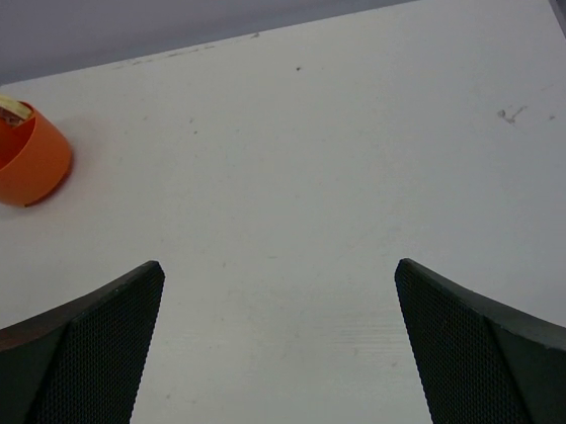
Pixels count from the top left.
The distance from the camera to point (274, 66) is 64.5 centimeters.
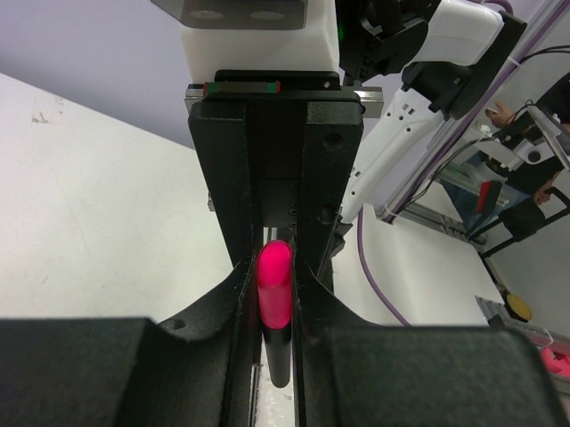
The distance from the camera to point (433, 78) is 41.9 centimeters.
